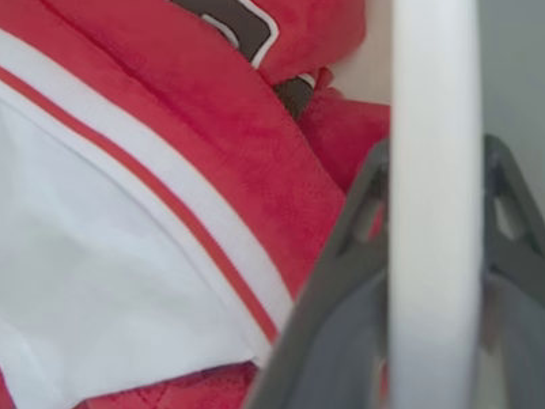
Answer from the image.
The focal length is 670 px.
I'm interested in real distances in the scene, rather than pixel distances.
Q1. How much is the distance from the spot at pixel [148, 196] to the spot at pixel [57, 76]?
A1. 4.4 cm

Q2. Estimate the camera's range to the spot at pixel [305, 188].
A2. I'd estimate 19.3 cm.

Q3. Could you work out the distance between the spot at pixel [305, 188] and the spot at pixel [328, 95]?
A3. ~4.3 cm

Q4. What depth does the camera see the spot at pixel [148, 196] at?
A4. It's about 18.2 cm away.

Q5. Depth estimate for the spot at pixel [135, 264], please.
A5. It's about 18.9 cm away.

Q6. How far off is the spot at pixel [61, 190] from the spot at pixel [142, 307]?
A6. 3.8 cm or so.

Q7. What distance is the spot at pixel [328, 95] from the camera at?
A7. Looks like 22.1 cm.

